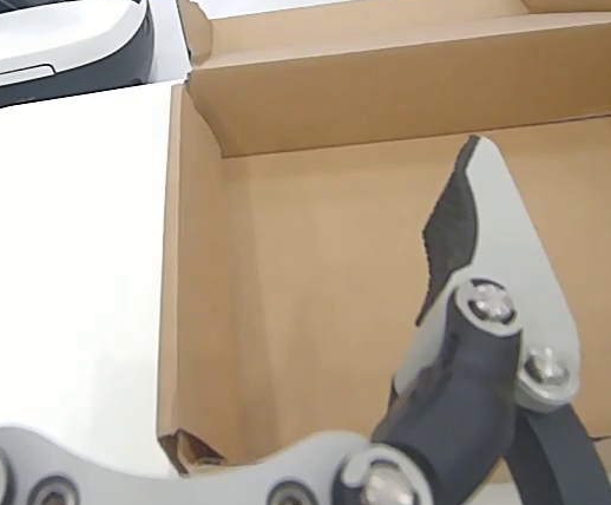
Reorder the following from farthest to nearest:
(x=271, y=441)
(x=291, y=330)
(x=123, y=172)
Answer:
(x=123, y=172), (x=291, y=330), (x=271, y=441)

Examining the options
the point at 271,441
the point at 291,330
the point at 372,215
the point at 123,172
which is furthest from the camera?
the point at 123,172

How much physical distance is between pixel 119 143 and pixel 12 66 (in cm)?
95.2

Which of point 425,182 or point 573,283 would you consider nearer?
point 573,283

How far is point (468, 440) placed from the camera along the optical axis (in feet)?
0.256

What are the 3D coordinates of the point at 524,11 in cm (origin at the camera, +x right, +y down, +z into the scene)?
(21.1, -22.7, 55.2)

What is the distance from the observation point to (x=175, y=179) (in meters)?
0.281

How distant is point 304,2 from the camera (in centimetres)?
178.4

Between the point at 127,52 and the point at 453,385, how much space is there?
1.363m

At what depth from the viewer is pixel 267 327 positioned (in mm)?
309

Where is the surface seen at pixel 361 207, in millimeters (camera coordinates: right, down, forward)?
(33, -27, 356)

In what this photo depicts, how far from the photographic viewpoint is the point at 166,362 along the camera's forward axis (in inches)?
8.89

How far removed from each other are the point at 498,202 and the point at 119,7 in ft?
4.407

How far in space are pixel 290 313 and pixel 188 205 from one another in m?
0.078

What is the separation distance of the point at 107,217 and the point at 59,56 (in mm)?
985

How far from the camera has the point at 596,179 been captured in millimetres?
366

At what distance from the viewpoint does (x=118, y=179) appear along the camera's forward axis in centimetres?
38.5

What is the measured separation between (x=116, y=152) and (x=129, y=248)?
0.086 meters

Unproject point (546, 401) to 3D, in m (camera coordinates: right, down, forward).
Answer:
(0.032, 0.019, 0.090)

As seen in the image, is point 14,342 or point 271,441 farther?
point 14,342

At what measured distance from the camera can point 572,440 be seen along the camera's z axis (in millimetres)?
93

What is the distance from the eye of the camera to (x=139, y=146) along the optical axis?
15.88 inches

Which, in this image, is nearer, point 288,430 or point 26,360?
point 288,430
